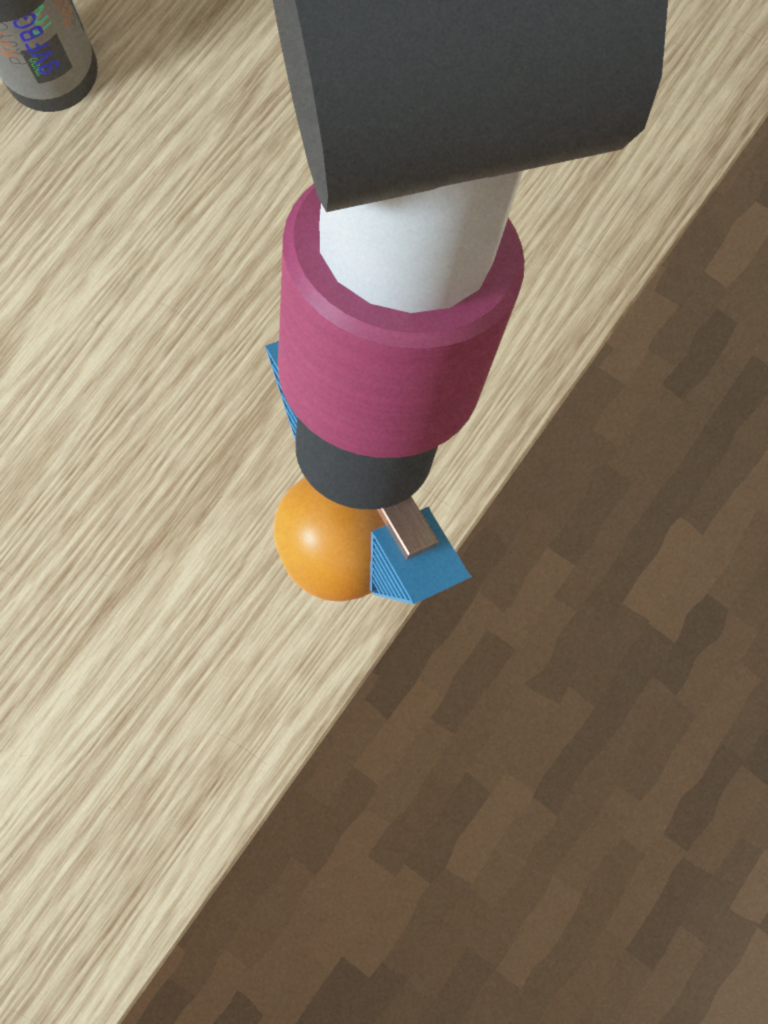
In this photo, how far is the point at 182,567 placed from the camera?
0.586 m

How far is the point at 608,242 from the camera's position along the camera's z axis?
0.624 meters

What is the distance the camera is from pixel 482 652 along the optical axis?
4.849ft

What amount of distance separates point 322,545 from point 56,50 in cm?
37.2

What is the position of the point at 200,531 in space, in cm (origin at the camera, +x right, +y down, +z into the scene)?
(-11.5, 1.2, 58.9)

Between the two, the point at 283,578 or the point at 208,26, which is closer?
the point at 283,578

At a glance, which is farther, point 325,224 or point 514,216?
point 514,216

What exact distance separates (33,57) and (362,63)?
1.545ft

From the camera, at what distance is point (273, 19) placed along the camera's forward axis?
636 millimetres

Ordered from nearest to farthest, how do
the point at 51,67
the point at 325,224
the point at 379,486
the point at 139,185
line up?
the point at 325,224 < the point at 379,486 < the point at 51,67 < the point at 139,185

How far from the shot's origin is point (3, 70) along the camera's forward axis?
582mm

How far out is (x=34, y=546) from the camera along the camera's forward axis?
1.916ft

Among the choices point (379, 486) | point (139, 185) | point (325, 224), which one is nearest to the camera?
point (325, 224)

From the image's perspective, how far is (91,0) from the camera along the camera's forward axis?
24.91 inches

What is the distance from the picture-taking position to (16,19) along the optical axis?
1.742 ft

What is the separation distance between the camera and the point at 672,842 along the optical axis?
4.761ft

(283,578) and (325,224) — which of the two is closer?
(325,224)

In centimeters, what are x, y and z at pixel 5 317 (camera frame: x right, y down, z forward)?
(-24.2, -12.4, 60.2)

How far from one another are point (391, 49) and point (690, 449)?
1.439 metres

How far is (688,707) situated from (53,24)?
4.229 feet

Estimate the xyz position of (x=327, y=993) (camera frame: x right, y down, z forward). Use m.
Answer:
(-0.084, 0.718, 1.404)

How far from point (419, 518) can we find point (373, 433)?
0.244ft

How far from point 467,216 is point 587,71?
49 millimetres
